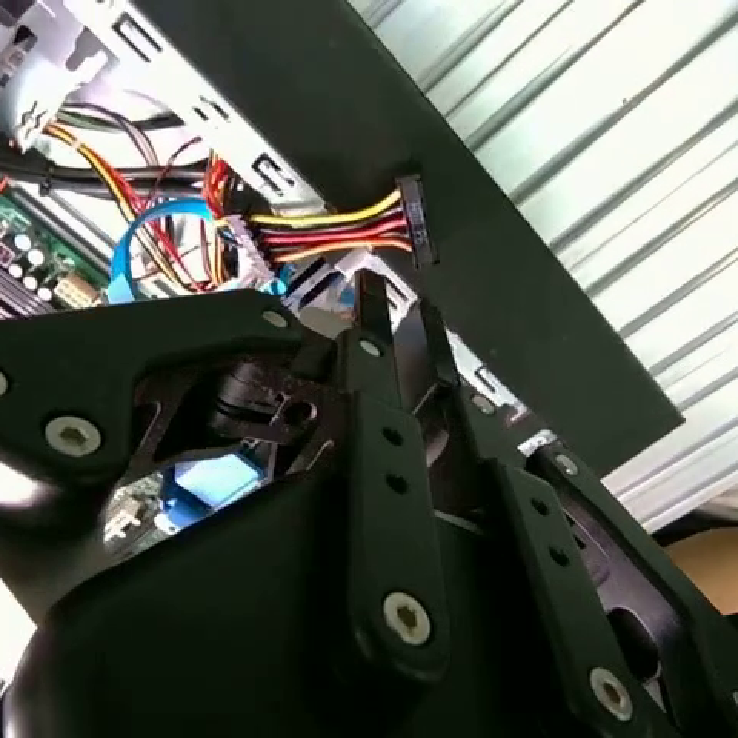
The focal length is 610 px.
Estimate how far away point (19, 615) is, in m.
0.063
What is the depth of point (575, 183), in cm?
33.9
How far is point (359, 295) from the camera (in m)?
0.148
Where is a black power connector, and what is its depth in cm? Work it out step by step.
Position in the image: (414, 220)
Endpoints: (408, 175), (426, 265)
Size in pixels = sqrt((426 - 408)**2 + (265 - 175)**2) = 92 px
Physical size ~ 2.3 cm
Depth = focal length * physical size / size in pixels = 610 * 2.3 / 92 = 15.2 cm
